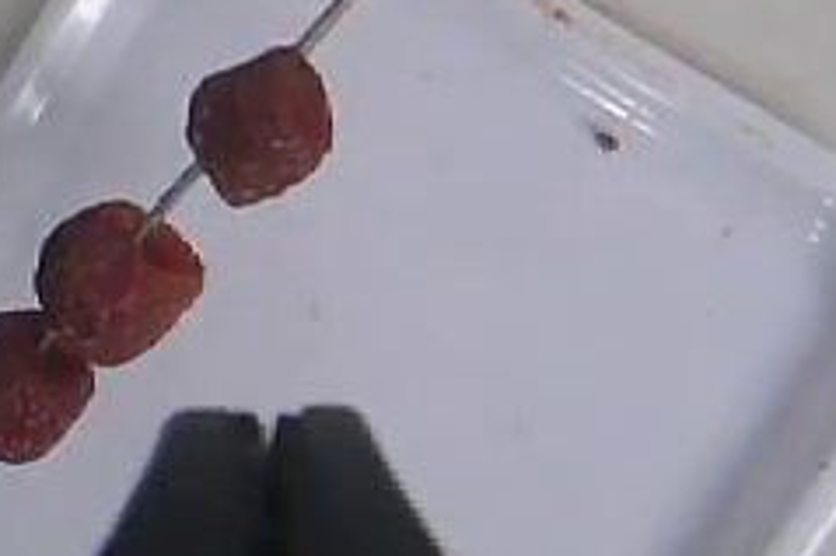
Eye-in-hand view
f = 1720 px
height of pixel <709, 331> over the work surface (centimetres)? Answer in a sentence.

It's 0.0 centimetres up.

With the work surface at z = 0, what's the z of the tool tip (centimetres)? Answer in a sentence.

The tips are 19.8 centimetres up.

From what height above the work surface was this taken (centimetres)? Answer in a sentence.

It's 30.6 centimetres up.

